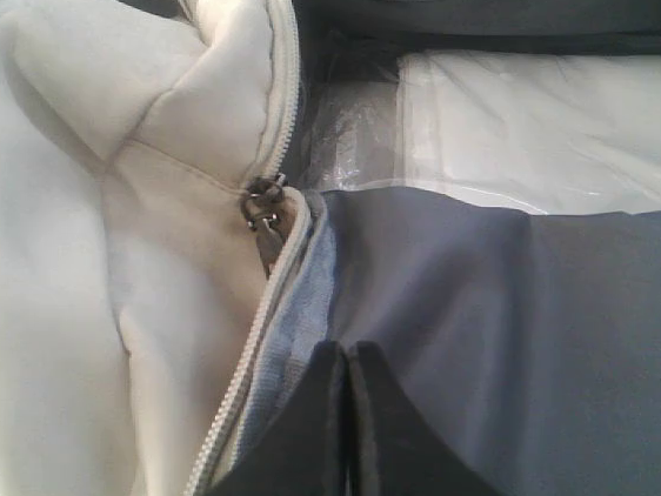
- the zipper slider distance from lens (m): 0.175
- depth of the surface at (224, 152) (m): 0.162
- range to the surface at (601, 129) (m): 0.306
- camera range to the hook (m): No hook in view.
